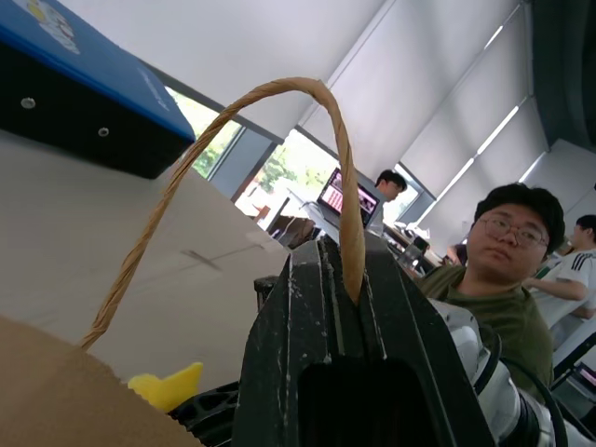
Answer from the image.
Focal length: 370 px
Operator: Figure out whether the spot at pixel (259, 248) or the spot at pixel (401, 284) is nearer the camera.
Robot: The spot at pixel (401, 284), it seems.
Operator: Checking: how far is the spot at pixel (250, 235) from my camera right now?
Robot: Somewhere near 69.6 cm.
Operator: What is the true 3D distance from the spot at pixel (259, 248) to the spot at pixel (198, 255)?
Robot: I'd say 18.2 cm.
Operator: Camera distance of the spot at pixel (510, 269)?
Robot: 88.8 cm, roughly.
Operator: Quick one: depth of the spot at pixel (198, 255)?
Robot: About 49.6 cm from the camera.
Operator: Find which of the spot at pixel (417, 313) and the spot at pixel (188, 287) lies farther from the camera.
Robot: The spot at pixel (188, 287).
